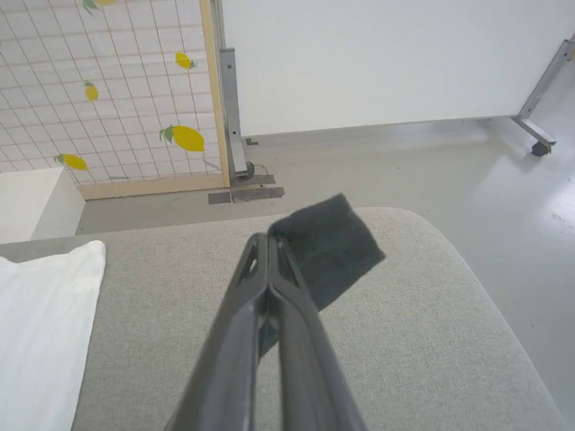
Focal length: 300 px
the spot at pixel x=568, y=149 minus the spot at pixel x=515, y=416 depth (centimetres):
94.0
real distance the spot at pixel x=568, y=149 to the spot at pixel x=568, y=161 (centimetres):
8.9
camera-to-spot at pixel x=568, y=161 distance (centimetres):
118.4
